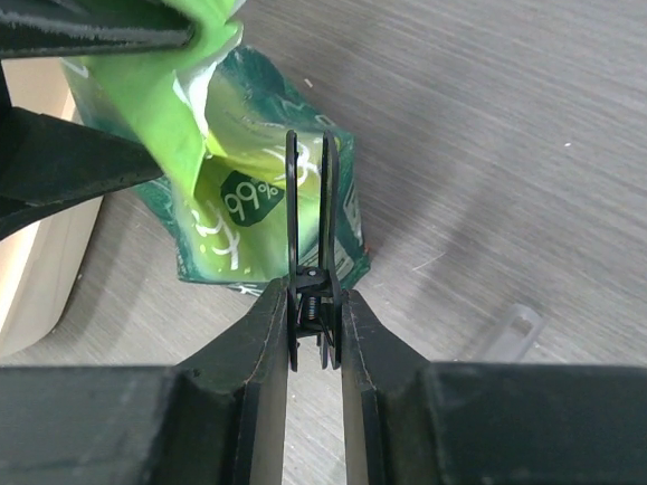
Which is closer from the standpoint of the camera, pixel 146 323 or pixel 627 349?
pixel 627 349

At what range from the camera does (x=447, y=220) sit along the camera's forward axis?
329mm

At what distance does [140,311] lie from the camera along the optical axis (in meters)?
0.407

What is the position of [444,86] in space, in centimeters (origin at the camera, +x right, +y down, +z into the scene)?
(9.4, -12.2, 34.0)

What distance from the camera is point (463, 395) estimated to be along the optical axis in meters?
0.033

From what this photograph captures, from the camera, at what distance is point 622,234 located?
11.46 inches

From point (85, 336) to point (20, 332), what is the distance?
0.196ft

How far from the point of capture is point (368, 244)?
1.134ft

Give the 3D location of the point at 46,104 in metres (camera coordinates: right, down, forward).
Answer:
(-0.220, -0.110, 0.345)

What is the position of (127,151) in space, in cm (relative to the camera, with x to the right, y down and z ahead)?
(-10.2, -4.8, 22.8)

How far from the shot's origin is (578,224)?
0.300 m

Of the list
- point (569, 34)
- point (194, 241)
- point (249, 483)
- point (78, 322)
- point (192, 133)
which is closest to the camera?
point (249, 483)

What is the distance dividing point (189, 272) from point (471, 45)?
0.271 meters

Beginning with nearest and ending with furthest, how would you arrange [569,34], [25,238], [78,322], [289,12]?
1. [569,34]
2. [25,238]
3. [289,12]
4. [78,322]

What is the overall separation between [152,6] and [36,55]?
0.045 m

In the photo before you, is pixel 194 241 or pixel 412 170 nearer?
pixel 194 241

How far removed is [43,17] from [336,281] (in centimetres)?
12.3

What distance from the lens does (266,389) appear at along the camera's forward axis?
64 millimetres

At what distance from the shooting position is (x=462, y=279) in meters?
0.321

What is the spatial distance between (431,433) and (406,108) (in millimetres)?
342

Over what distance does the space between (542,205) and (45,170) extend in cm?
30.6

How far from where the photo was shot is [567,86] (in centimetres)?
31.2

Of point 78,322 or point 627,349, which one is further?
point 78,322
